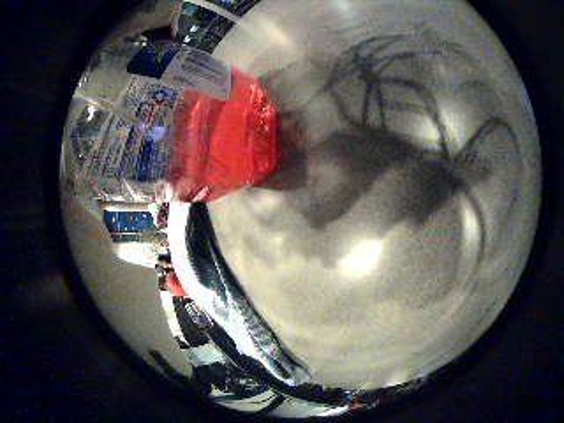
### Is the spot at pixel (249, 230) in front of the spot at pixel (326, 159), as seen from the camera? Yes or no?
No.

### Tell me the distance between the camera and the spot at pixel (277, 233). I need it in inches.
Approx. 3.3 inches.

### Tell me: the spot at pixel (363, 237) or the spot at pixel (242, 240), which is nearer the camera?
The spot at pixel (363, 237).

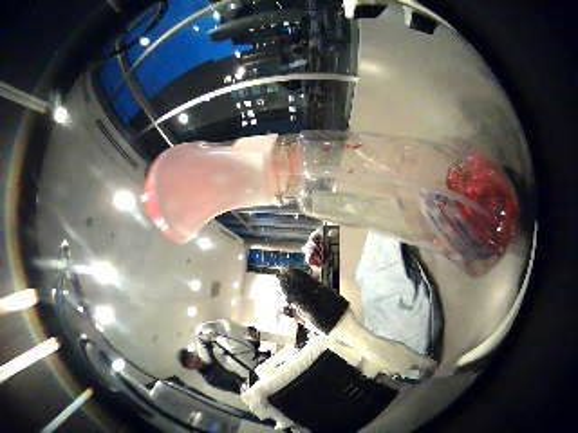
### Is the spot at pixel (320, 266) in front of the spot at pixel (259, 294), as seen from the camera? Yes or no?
Yes.

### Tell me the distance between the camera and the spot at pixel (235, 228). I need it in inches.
Approx. 243.1 inches.

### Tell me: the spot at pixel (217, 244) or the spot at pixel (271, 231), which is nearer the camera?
The spot at pixel (217, 244).

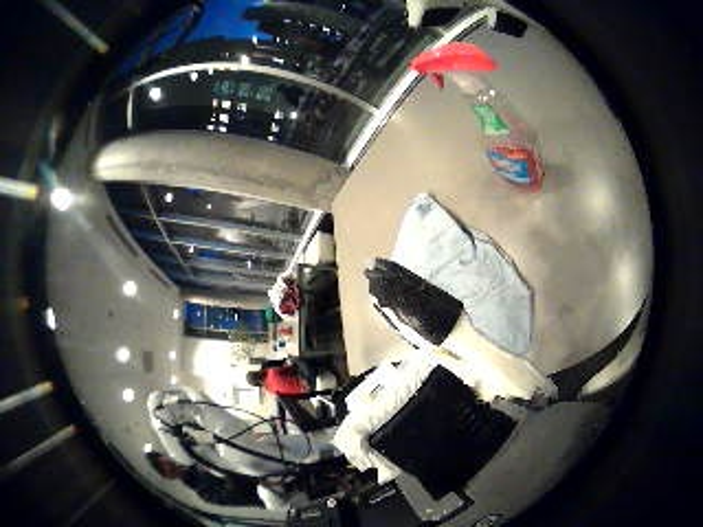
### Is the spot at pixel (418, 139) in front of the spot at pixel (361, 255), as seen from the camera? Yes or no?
Yes.

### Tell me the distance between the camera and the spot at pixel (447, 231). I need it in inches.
Approx. 12.4 inches.

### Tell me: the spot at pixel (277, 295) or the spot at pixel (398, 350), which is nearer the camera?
The spot at pixel (398, 350).

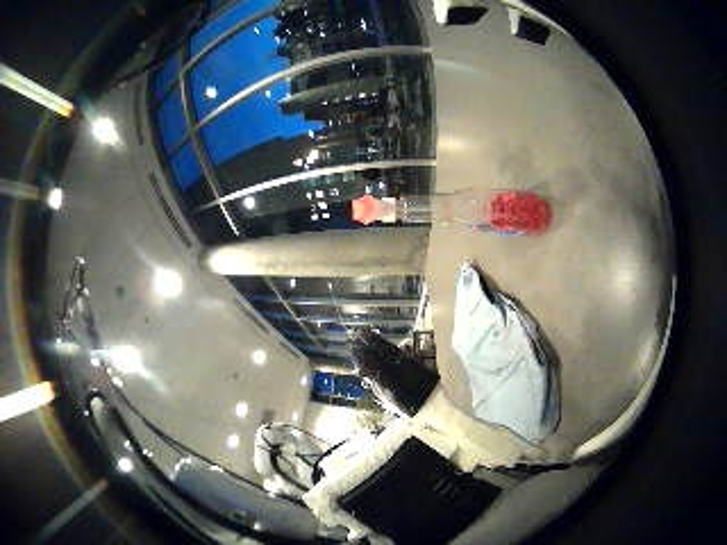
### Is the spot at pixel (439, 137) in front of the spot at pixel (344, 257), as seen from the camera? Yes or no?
Yes.

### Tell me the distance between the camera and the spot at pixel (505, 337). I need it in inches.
Approx. 9.0 inches.

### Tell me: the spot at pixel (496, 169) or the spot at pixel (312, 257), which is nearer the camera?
The spot at pixel (496, 169).

